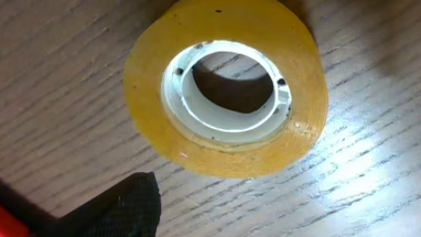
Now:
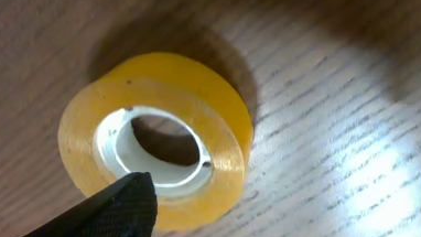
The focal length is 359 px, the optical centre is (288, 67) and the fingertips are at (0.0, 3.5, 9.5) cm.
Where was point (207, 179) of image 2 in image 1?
[281, 124]
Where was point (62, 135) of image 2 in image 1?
[129, 67]
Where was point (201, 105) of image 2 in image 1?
[292, 43]
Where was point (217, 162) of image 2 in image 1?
[298, 106]
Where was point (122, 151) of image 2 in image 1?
[187, 92]
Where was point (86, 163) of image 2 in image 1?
[151, 102]
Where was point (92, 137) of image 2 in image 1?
[162, 72]
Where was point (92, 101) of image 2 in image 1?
[170, 31]
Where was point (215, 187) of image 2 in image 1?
[290, 133]
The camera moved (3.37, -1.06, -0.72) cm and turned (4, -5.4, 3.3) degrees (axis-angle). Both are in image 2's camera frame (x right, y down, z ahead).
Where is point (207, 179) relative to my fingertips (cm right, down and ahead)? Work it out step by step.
In image 1: (281, 124)
Lens distortion: small
With the camera's turn undone = (281, 124) rotated by (-4, 5.4, -3.3) degrees = (319, 150)
Parallax in x = 319 - 207 = 112 px
Pixels from centre = 319 - 288 = 31 px
Depth = (focal length * move right - pixels from centre * move ahead) / parallax = (359 * 3.37 - 31 * (-0.72)) / 112 = (1209.83 - (-22.32)) / 112 = 1232.15 / 112 = 11.0 cm
Right of the camera = (x - centre x) * depth / focal length = (207 - 288) * 11.0 / 359 = -2.5 cm
Down from the camera = (y - centre y) * depth / focal length = (179 - 67) * 11.0 / 359 = 3.4 cm
From the fingertips = (right, down, depth) - fingertips = (-2.5, 3.4, 11.0) - (0.0, 3.5, 9.5) = (-2.5, -0.1, 1.5) cm
If I closed now, would that point be between the fingertips? maybe
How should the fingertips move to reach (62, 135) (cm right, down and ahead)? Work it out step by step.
In image 1: (129, 67)
Lens distortion: small
With the camera's turn undone = (129, 67) rotated by (-4, 5.4, -3.3) degrees = (168, 100)
Parallax in x = 168 - 62 = 106 px
Pixels from centre = 168 - 288 = -120 px
Depth = (focal length * move right - pixels from centre * move ahead) / parallax = (359 * 3.37 - (-120) * (-0.72)) / 106 = (1209.83 - 86.4) / 106 = 1123.43 / 106 = 10.6 cm
Right of the camera = (x - centre x) * depth / focal length = (62 - 288) * 10.6 / 359 = -6.7 cm
Down from the camera = (y - centre y) * depth / focal length = (135 - 67) * 10.6 / 359 = 2.0 cm
From the fingertips = (right, down, depth) - fingertips = (-6.7, 2.0, 10.6) - (0.0, 3.5, 9.5) = (-6.7, -1.5, 1.1) cm
If I closed now, would that point be between the fingertips? no
